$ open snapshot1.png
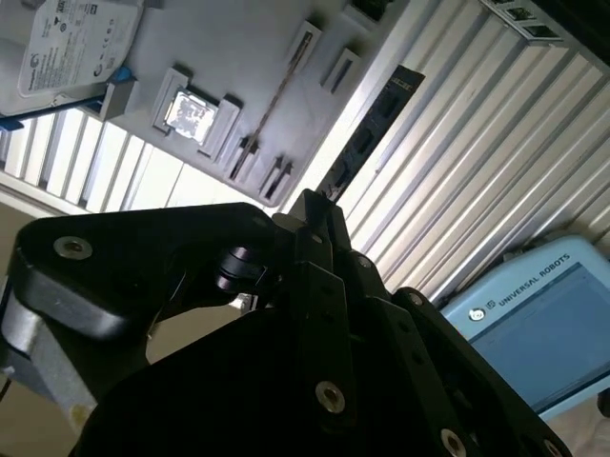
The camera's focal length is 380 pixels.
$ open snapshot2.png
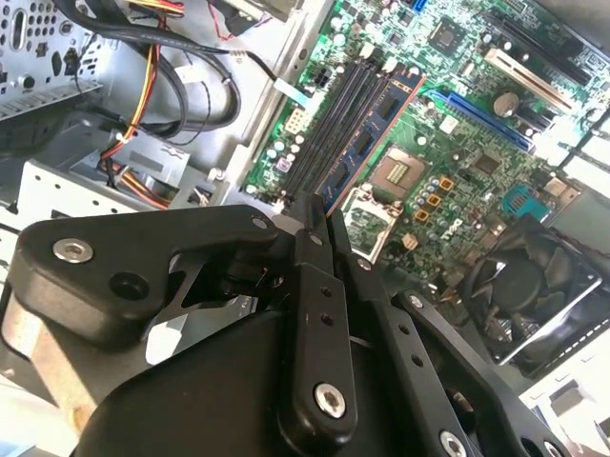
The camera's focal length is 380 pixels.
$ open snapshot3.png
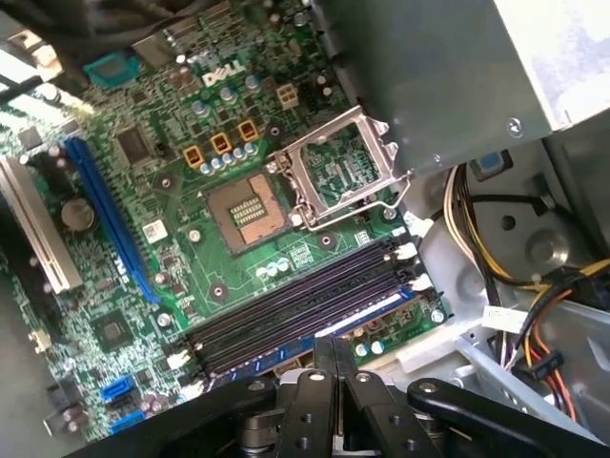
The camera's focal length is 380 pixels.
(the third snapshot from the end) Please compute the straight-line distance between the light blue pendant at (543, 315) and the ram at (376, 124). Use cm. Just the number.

36.2

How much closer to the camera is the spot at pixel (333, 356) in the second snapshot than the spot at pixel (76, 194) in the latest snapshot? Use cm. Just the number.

15.7

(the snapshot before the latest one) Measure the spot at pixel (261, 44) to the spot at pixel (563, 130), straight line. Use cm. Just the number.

26.9

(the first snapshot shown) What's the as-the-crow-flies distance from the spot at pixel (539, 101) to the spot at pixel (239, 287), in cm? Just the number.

33.5

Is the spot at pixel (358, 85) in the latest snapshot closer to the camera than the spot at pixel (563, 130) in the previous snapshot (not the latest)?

yep

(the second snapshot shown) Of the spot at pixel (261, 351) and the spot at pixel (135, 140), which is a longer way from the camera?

spot at pixel (135, 140)

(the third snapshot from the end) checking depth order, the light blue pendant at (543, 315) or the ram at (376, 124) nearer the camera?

ram

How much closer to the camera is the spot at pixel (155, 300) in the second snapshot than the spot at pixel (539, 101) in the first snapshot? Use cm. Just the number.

25.5

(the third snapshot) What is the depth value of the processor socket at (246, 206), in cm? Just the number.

23.4

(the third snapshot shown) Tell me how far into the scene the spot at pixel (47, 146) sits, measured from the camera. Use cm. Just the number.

23.0

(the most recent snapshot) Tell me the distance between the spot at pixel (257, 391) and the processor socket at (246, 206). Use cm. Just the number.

14.5

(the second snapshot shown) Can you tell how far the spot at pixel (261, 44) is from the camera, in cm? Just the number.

30.6

